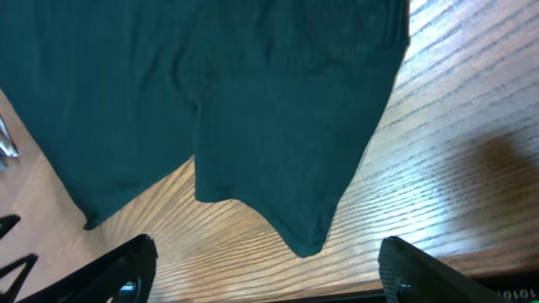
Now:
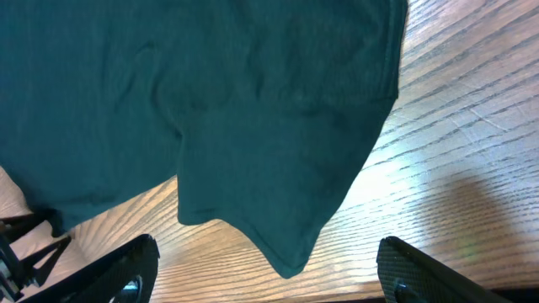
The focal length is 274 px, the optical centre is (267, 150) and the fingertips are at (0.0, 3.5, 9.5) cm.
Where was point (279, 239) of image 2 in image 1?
[294, 216]
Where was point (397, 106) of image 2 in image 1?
[409, 56]
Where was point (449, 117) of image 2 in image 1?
[468, 61]
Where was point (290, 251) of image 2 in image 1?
[304, 226]
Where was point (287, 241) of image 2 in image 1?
[301, 216]
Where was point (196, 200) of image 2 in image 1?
[212, 178]
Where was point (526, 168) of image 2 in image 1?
out of view
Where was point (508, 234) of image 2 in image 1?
out of view
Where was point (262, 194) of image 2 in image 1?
[274, 166]
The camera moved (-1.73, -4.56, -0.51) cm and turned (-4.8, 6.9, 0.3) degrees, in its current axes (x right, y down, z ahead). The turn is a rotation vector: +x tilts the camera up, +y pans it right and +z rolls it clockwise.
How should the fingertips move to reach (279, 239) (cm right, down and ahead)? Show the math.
In image 1: (294, 216)
Lens distortion: small
Without the rotation = (294, 216) rotated by (4.8, -6.9, -0.3) degrees = (261, 192)
Disparity in y = 192 - 239 = -47 px
Pixels from centre = 192 - 150 = 42 px
Depth = (focal length * move down - pixels from centre * move ahead) / disparity = (274 * (-4.56) - 42 * (-0.51)) / (-47) = (-1249.44 - (-21.42)) / (-47) = -1228.02 / (-47) = 26.1 cm
Right of the camera = (x - centre x) * depth / focal length = (279 - 267) * 26.1 / 274 = 1.1 cm
Down from the camera = (y - centre y) * depth / focal length = (239 - 150) * 26.1 / 274 = 8.5 cm
From the fingertips = (right, down, depth) - fingertips = (1.1, 8.5, 26.1) - (0.0, 3.5, 9.5) = (1.1, 5.0, 16.6) cm
Is that point where the fingertips would close? no
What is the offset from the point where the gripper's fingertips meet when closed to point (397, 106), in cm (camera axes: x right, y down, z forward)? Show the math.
In image 1: (409, 56)
Lens distortion: small
Without the rotation = (409, 56) rotated by (4.8, -6.9, -0.3) degrees = (373, 35)
Disparity in y = 35 - 106 = -71 px
Pixels from centre = 35 - 150 = -115 px
Depth = (focal length * move down - pixels from centre * move ahead) / disparity = (274 * (-4.56) - (-115) * (-0.51)) / (-71) = (-1249.44 - 58.65) / (-71) = -1308.09 / (-71) = 18.4 cm
Right of the camera = (x - centre x) * depth / focal length = (397 - 267) * 18.4 / 274 = 8.7 cm
Down from the camera = (y - centre y) * depth / focal length = (106 - 150) * 18.4 / 274 = -3.0 cm
From the fingertips = (right, down, depth) - fingertips = (8.7, -3.0, 18.4) - (0.0, 3.5, 9.5) = (8.7, -6.5, 8.9) cm
Is that point where the fingertips would close? no
